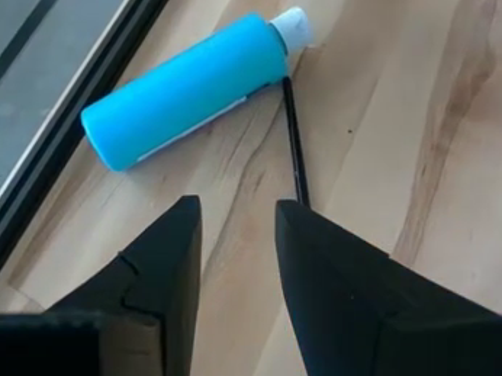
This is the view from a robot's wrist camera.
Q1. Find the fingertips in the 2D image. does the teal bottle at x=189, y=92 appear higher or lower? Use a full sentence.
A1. In the 2D image, the teal bottle at x=189, y=92 appears higher than the fingertips.

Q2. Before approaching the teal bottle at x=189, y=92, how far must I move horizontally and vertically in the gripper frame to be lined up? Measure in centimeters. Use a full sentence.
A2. It's 1.5 centimeters to the left and 2.1 centimeters down in the gripper's frame.

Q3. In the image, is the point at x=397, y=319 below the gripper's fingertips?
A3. Yes.

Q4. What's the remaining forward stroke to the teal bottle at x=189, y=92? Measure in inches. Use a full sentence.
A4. Depth-wise, along the approach, the teal bottle at x=189, y=92 lies in front of the fingers by 7.7 inches.

